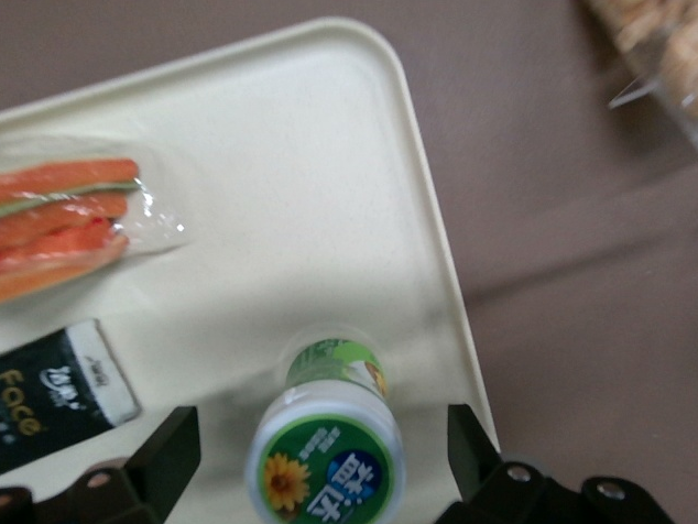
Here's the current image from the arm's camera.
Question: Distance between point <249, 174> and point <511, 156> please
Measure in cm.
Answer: Just about 13.1 cm.

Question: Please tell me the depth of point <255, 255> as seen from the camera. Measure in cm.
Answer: 21.6 cm.

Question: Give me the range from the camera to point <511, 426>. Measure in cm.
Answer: Close to 22.4 cm.

